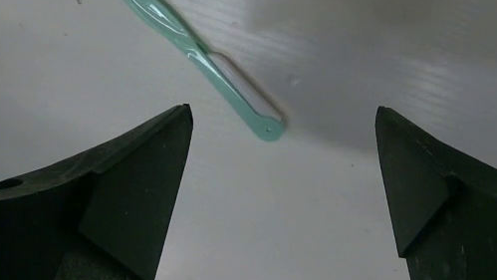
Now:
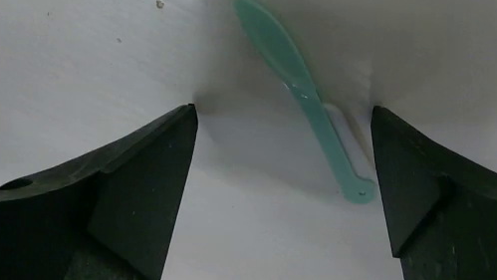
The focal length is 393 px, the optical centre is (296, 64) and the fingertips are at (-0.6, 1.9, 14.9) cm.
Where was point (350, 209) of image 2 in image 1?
[262, 146]
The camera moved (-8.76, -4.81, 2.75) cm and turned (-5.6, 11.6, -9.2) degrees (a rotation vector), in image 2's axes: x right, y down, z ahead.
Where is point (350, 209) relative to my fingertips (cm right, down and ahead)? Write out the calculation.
Match in image 1: (262, 146)
Lens distortion: small
Corrected for the turn = (262, 146) rotated by (5.6, -11.6, 9.2) degrees = (171, 96)
Shift in x = 171 - 350 = -179 px
Pixels from centre = 171 - 296 = -125 px
Depth = (focal length * move right - pixels from centre * move ahead) / shift = (393 * (-8.76) - (-125) * 2.75) / (-179) = (-3442.68 - (-343.75)) / (-179) = -3098.93 / (-179) = 17.3 cm
Right of the camera = (x - centre x) * depth / focal length = (350 - 296) * 17.3 / 393 = 2.4 cm
Down from the camera = (y - centre y) * depth / focal length = (209 - 64) * 17.3 / 393 = 6.4 cm
From the fingertips = (right, down, depth) - fingertips = (2.4, 6.4, 17.3) - (-0.6, 1.9, 14.9) = (3.0, 4.5, 2.4) cm
Between the fingers? no
